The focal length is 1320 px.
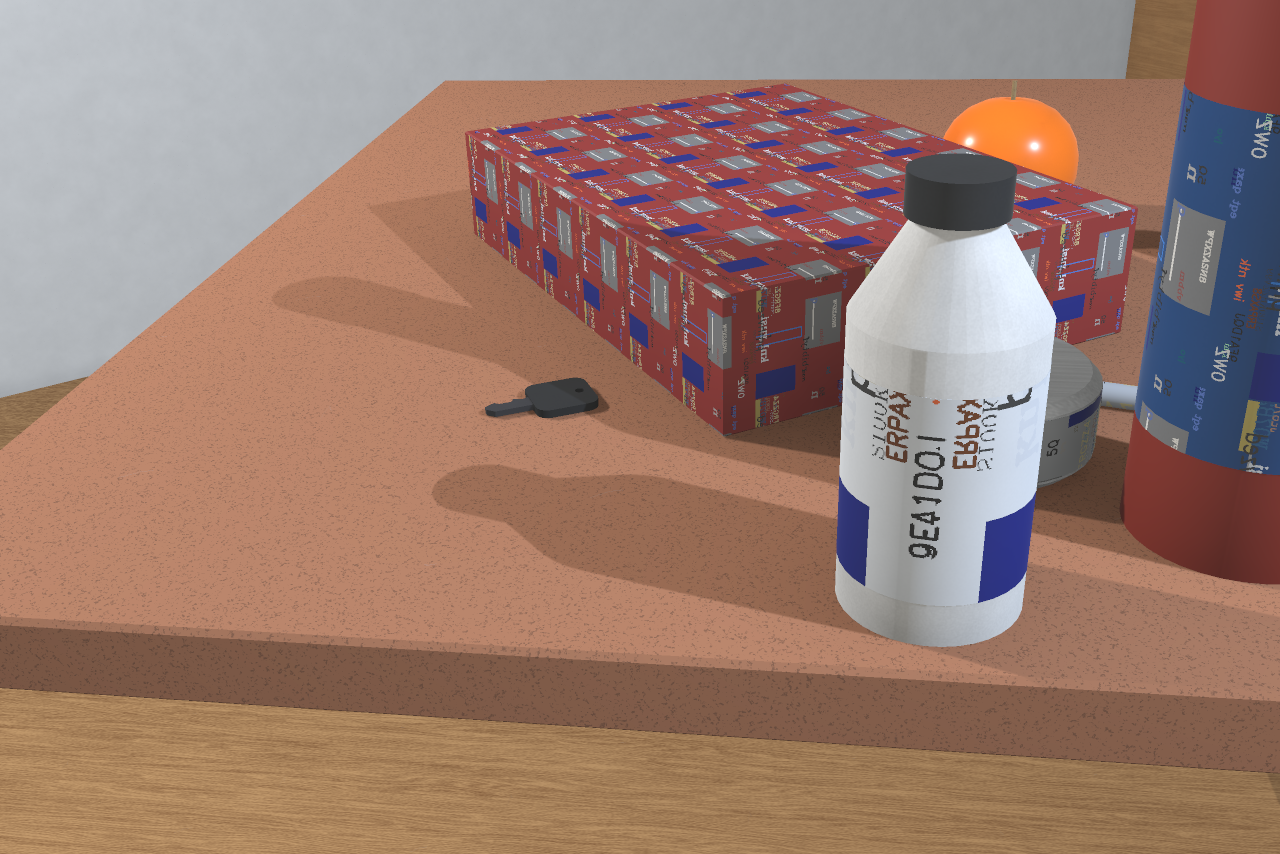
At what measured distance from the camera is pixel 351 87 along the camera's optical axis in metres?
3.008

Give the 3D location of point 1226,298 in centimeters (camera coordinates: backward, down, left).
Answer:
(-39.4, -3.8, -17.5)

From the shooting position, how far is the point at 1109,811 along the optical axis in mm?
1639

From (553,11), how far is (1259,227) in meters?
3.013

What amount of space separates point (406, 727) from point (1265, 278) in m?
1.594

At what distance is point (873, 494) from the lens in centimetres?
39.0

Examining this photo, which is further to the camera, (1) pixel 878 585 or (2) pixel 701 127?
(2) pixel 701 127

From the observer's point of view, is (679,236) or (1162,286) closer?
(1162,286)

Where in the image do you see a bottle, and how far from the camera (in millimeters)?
(943,414), 367 millimeters

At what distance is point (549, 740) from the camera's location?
1792 mm

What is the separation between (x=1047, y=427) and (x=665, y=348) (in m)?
0.165

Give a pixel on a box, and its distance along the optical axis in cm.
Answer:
(752,237), 56.1 cm

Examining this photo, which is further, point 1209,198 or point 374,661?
point 374,661

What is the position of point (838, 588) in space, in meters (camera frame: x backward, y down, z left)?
(-0.423, 0.052, -0.064)

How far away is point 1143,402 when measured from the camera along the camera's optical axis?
1.439ft

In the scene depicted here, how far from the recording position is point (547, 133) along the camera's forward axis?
726mm

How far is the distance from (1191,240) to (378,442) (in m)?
0.311

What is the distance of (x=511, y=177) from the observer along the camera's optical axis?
2.246 feet

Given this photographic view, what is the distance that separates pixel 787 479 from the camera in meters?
0.497
